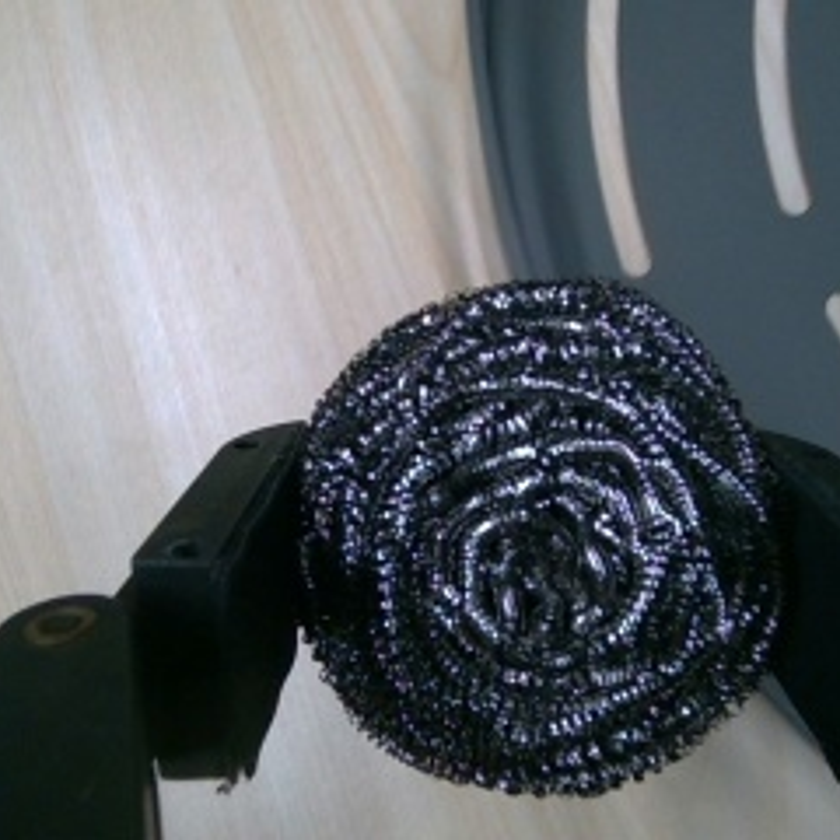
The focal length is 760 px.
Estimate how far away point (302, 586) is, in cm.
7.7
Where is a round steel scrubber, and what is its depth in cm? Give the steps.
Position in the image: (544, 565)
Opposite edges: (542, 285), (542, 792)
Apparent span = 792 - 285 = 507 px
Actual span ≈ 4.7 cm
Depth = focal length · actual span / apparent span = 760 · 4.7 / 507 = 7.0 cm
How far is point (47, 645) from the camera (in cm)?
6.1
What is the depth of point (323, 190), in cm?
19.1
